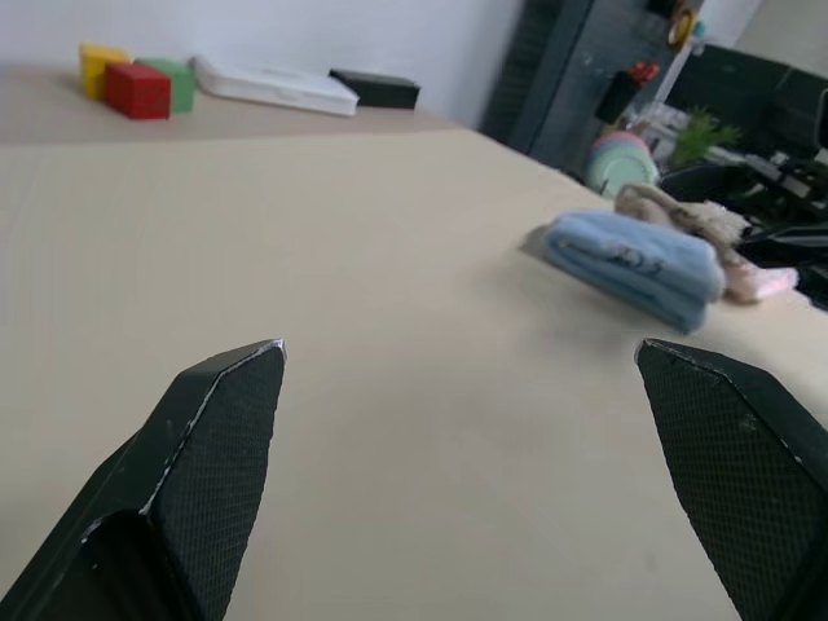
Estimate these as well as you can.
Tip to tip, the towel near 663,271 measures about 15.3 cm.
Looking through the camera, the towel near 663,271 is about 43.6 cm away.
